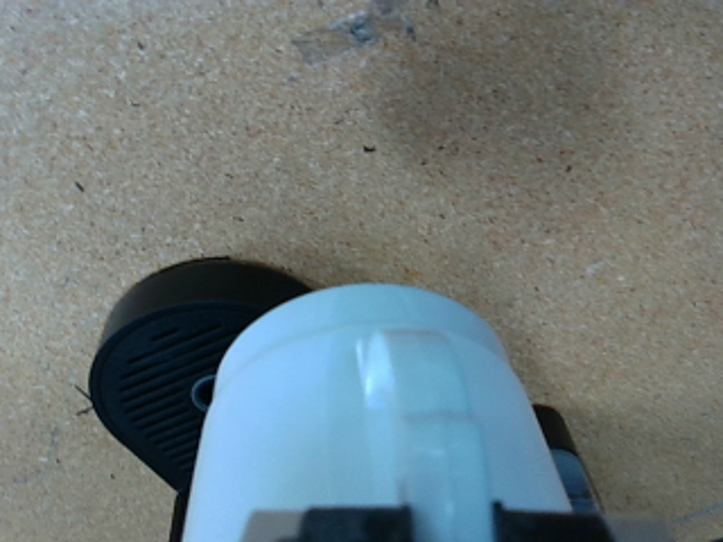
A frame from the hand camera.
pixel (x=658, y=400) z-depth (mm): 397
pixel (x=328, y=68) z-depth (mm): 264
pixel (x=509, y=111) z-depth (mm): 280
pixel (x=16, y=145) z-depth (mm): 274
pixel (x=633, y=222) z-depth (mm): 319
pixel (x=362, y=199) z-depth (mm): 300
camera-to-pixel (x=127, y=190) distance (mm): 290
